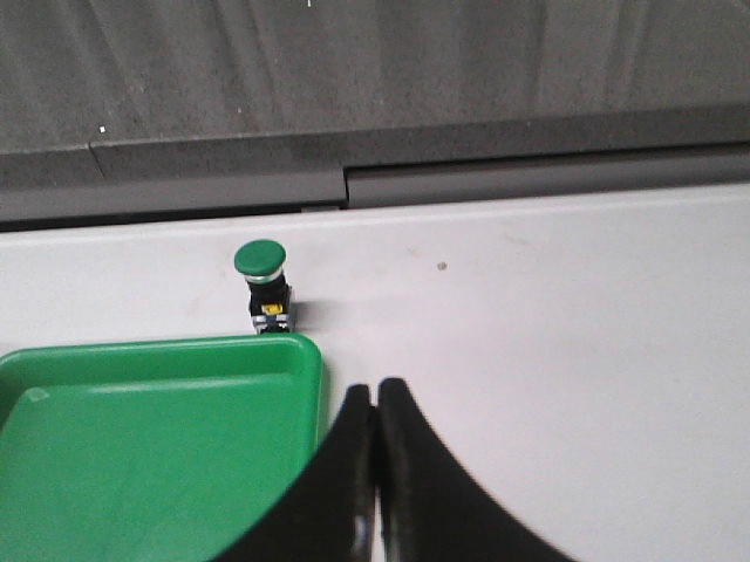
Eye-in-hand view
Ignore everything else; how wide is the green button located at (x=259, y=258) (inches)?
around 1.5 inches
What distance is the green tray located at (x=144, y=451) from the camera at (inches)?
around 15.7 inches
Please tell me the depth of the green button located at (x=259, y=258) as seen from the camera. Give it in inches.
around 16.8 inches
